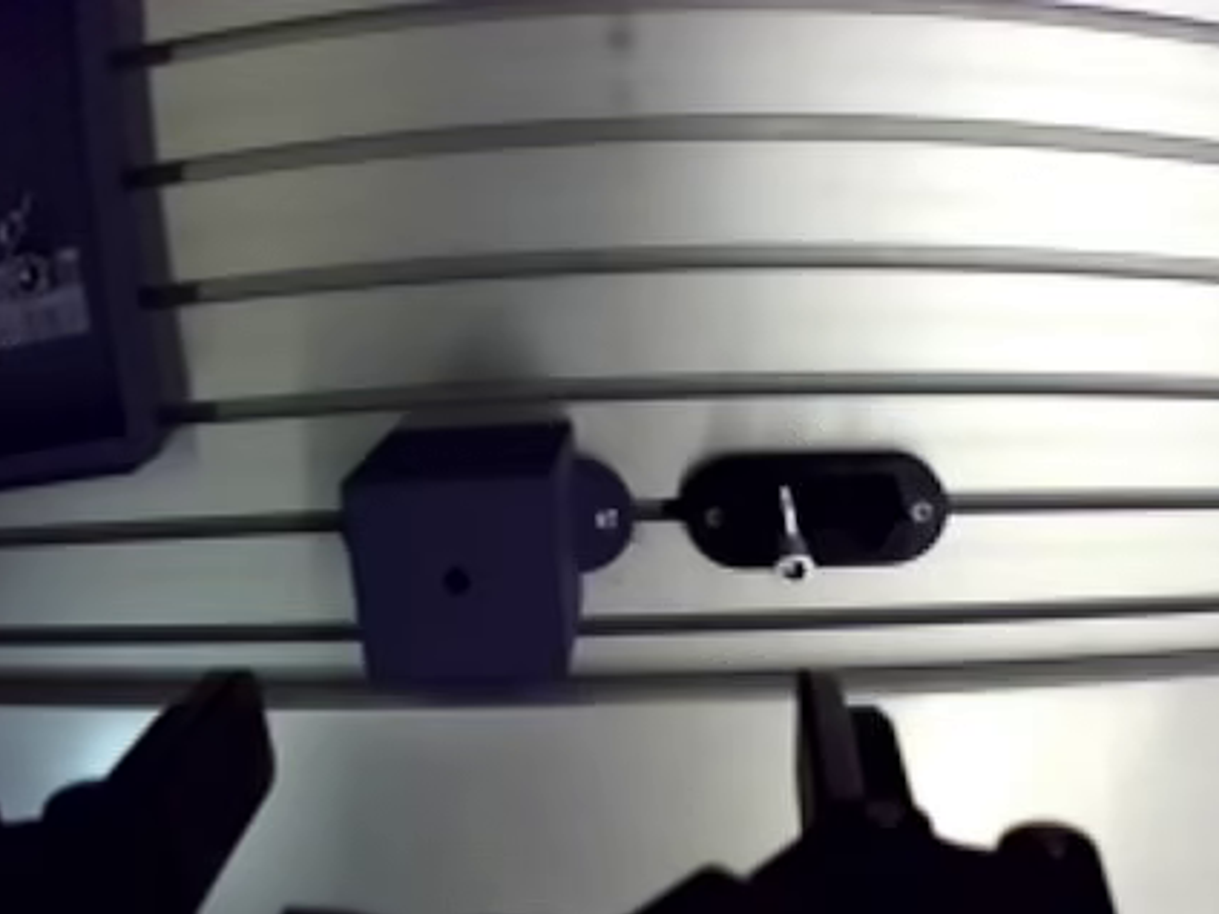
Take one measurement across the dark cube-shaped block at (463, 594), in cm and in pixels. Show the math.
Actual size ~ 9.5 cm
Edges: (456, 430), (467, 685)
Size in pixels = sqrt((467 - 456)**2 + (685 - 430)**2) = 255 px
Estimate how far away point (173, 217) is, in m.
0.38
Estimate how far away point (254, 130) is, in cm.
37.2
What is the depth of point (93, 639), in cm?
45.1
